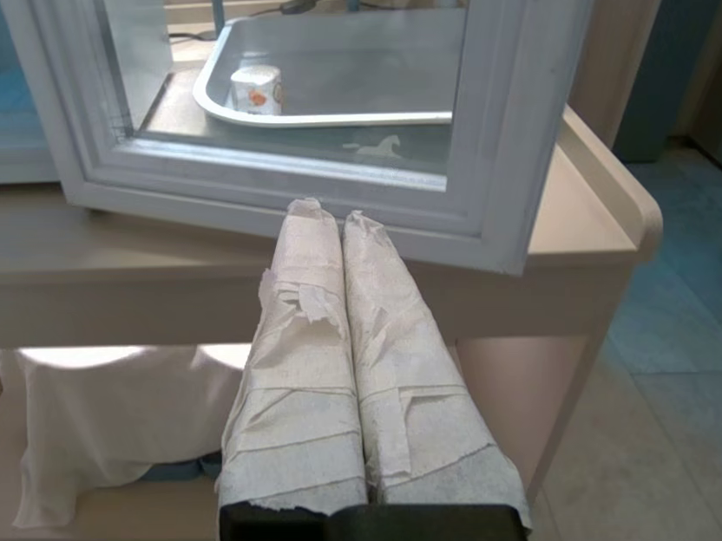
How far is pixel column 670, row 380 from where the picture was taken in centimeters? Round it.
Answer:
The depth of pixel column 670, row 380 is 153 centimetres.
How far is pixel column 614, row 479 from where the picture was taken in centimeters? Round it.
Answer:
The depth of pixel column 614, row 479 is 133 centimetres.
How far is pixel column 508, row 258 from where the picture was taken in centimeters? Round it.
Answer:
The depth of pixel column 508, row 258 is 39 centimetres.
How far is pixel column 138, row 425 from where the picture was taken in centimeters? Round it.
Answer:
The depth of pixel column 138, row 425 is 73 centimetres.
